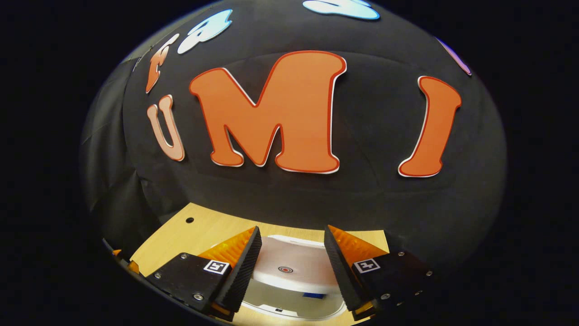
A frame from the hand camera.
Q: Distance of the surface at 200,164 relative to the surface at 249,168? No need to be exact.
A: about 20 cm
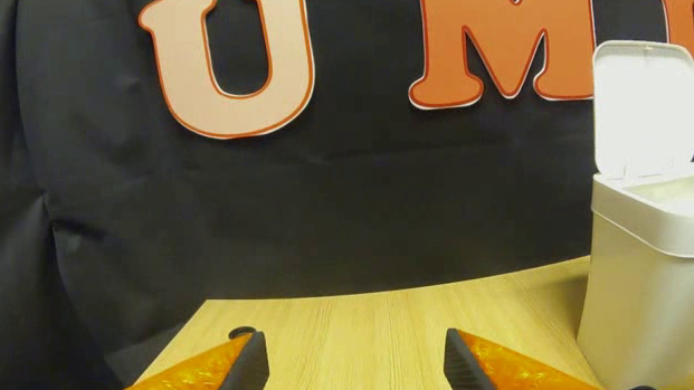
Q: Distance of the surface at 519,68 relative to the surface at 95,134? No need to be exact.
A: about 41 cm
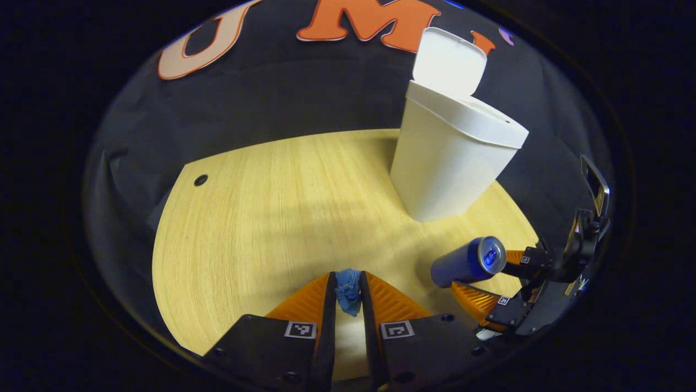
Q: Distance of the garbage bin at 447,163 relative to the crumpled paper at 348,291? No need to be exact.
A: about 23 cm
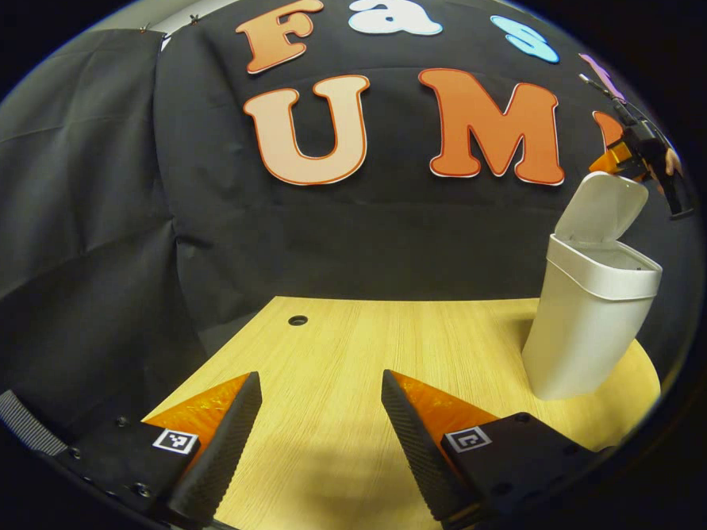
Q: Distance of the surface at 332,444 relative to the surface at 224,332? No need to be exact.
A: about 56 cm
